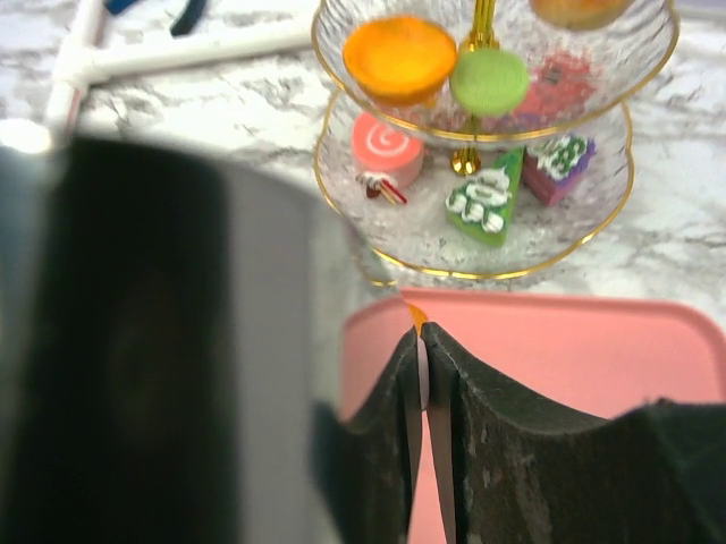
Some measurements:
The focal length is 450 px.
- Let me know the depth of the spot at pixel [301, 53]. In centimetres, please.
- Estimated at 45.5 centimetres.
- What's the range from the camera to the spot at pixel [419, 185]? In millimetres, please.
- Maybe 369 millimetres.
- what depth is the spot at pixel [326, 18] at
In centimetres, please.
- 26.1 centimetres or so.
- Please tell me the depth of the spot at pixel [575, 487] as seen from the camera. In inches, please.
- It's roughly 1.7 inches from the lens.
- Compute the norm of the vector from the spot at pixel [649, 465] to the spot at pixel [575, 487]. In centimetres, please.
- Best guess: 1.4 centimetres.
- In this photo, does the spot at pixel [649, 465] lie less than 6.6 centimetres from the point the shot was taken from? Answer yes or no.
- Yes
